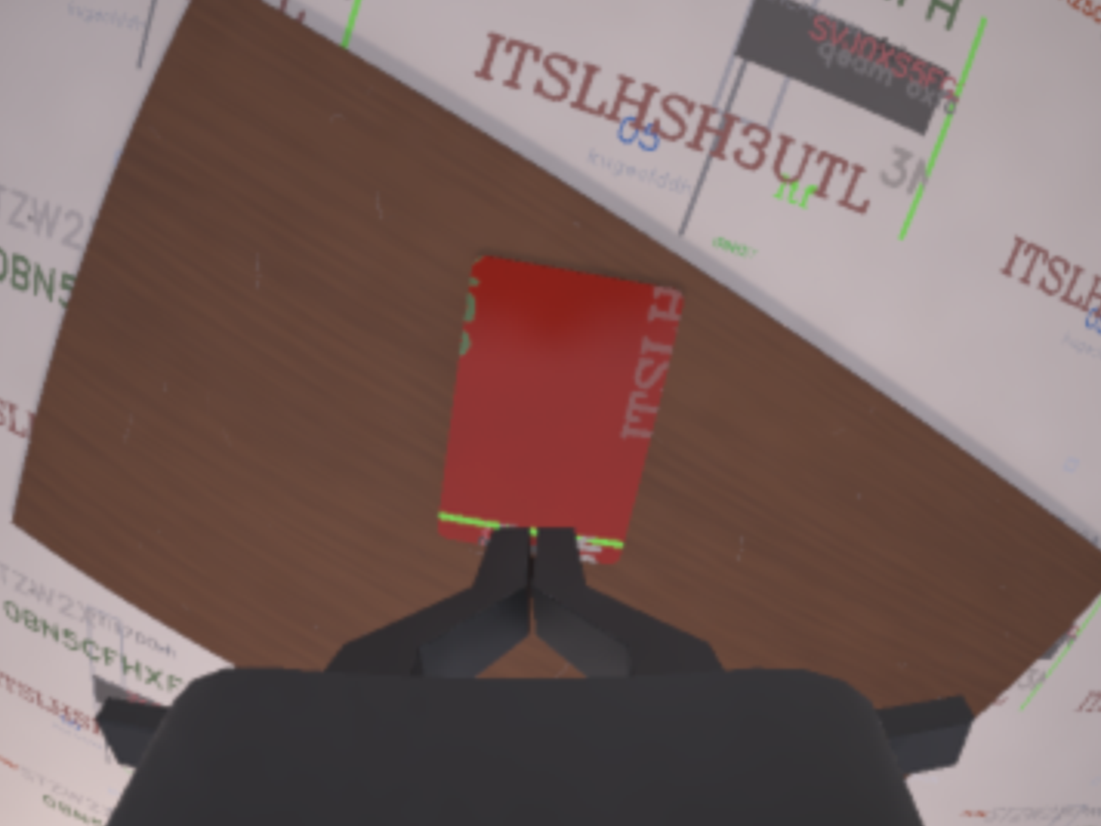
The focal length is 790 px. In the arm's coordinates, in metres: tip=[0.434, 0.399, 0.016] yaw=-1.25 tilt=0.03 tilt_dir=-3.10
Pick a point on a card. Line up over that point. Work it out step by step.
Card: pixel (553, 402)
Where the gripper would land: (547, 412)
Offset right in the picture ≈ 0.002 m
Offset up in the picture ≈ 0.003 m
Picture right, in the arm's axes = (cos(yaw), sin(yaw)) = (cos(-1.25), sin(-1.25)) = (0.315, -0.949)
Picture up, in the arm's axes = (-sin(yaw), cos(yaw)) = (0.949, 0.315)
Move = offset right × picture right + offset up × picture up = 0.002 × (0.315, -0.949) + 0.003 × (0.949, 0.315) = (0.003, -0.001) m
Target = tip + move = (0.434, 0.399) + (0.003, -0.001) = (0.437, 0.398) m
Distance to move = √(0.003² + (-0.001)²) = 0.003 m
Lined up already (within 0.02 m)? 0.003 < 0.02, so yes
